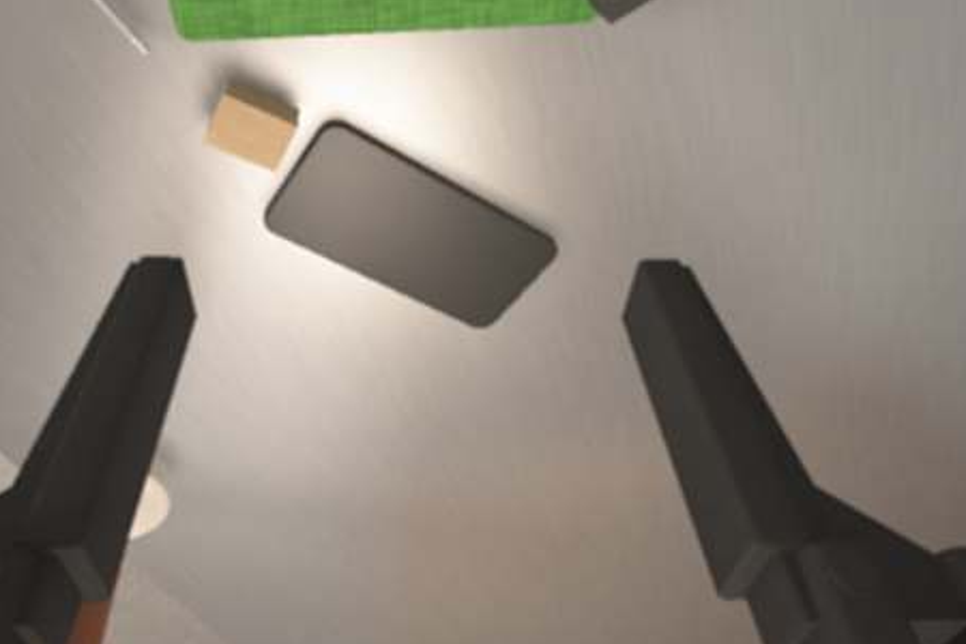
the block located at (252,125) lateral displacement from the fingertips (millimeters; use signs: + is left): +71
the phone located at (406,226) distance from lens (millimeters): 381
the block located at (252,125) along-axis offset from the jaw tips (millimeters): 207
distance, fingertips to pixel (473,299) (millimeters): 313
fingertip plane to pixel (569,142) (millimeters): 238
